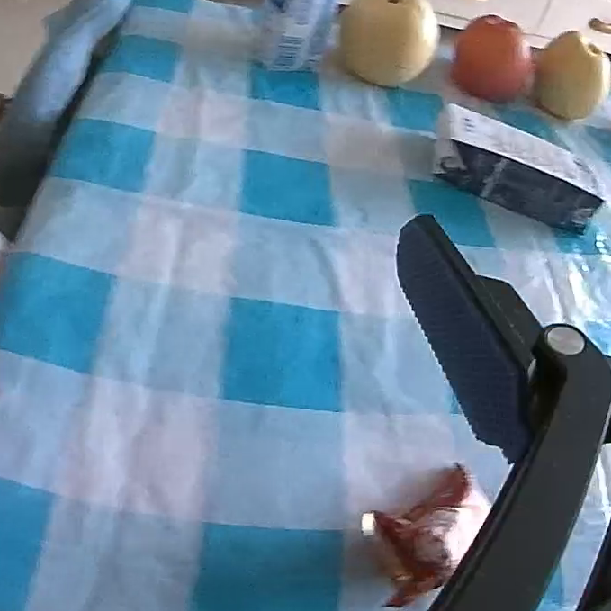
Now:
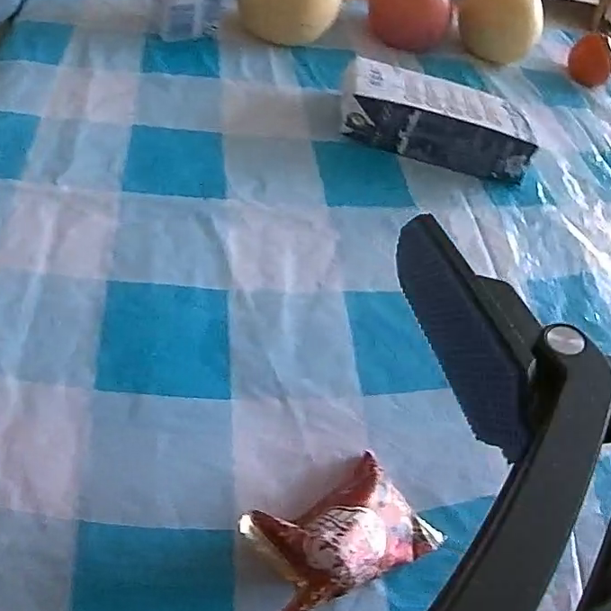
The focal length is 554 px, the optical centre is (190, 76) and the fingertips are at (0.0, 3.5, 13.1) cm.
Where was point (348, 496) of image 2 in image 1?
[448, 499]
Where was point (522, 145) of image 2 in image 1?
[591, 198]
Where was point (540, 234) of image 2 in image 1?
[598, 281]
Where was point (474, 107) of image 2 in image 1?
[551, 160]
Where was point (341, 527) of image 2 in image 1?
[446, 525]
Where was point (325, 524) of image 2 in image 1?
[433, 521]
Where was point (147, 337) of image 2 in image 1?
[267, 352]
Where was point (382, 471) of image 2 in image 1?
[472, 478]
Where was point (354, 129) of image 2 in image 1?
[445, 171]
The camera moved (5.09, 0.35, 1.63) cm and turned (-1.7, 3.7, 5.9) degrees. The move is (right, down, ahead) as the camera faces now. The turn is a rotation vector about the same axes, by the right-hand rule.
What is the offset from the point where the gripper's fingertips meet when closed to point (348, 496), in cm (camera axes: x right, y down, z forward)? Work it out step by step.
In image 1: (448, 499)
Lens distortion: too large to triangulate
Estimated depth ≈ 14.2 cm
Right of the camera ≈ 5.4 cm
Down from the camera ≈ 14.3 cm
From the fingertips = (right, down, depth) − fingertips = (5.4, 14.3, 14.2) − (0.0, 3.5, 13.1) = (5.4, 10.8, 1.1) cm
Would the fingertips close on that exact spot? no
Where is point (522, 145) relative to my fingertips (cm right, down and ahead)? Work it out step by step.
In image 1: (591, 198)
Lens distortion: too large to triangulate
Estimated depth ≈ 29.8 cm
Right of the camera ≈ 20.7 cm
Down from the camera ≈ 4.3 cm
From the fingertips = (right, down, depth) − fingertips = (20.7, 4.3, 29.8) − (0.0, 3.5, 13.1) = (20.7, 0.8, 16.7) cm
Would the fingertips close on that exact spot? no
